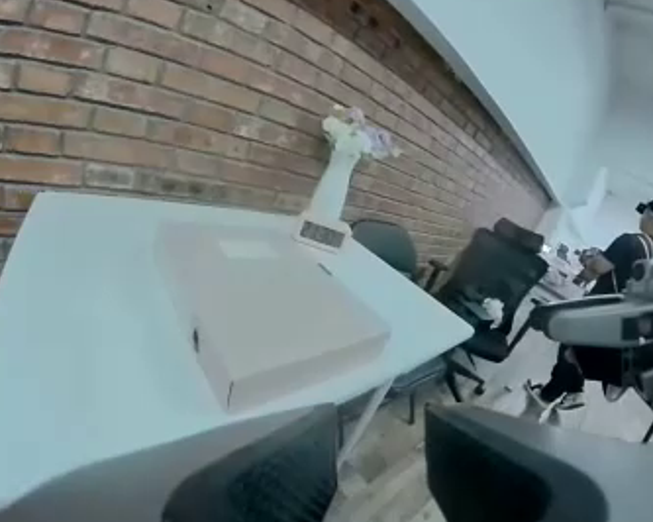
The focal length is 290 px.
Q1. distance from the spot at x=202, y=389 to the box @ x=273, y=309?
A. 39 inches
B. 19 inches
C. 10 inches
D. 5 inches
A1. D

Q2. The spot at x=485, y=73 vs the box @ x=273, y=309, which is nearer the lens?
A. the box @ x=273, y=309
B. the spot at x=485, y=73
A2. A

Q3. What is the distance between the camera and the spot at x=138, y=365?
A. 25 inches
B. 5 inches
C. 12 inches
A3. C

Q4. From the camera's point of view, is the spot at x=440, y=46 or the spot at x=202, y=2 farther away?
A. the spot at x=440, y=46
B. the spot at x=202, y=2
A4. A

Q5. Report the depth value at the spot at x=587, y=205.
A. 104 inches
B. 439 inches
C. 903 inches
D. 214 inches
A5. A

